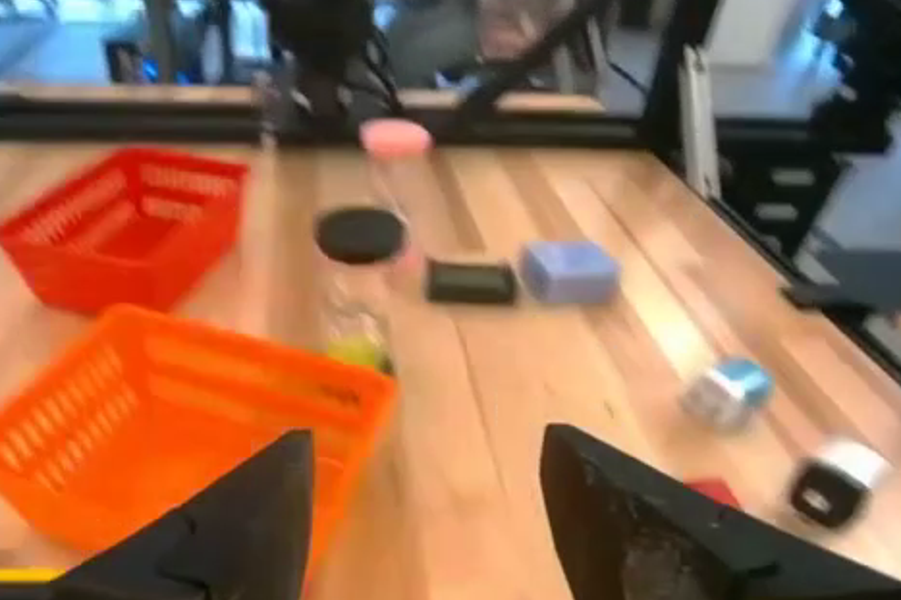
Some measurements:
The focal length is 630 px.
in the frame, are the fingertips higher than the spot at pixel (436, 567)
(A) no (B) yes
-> B
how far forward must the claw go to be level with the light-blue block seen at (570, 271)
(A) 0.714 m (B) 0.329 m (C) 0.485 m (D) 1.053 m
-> B
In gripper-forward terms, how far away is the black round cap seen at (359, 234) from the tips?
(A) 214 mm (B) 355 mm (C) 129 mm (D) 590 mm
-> A
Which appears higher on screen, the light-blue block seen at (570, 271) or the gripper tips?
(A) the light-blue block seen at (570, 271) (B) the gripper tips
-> A
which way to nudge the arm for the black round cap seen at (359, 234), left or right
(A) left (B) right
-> A
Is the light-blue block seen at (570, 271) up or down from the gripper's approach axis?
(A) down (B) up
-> A
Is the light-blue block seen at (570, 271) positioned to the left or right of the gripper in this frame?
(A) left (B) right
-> B
